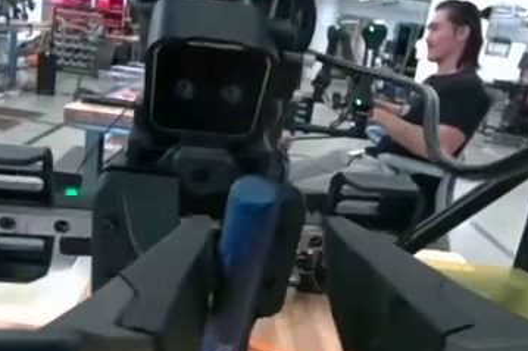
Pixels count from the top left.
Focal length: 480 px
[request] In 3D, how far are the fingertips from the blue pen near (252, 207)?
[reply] That's about 1.3 centimeters.
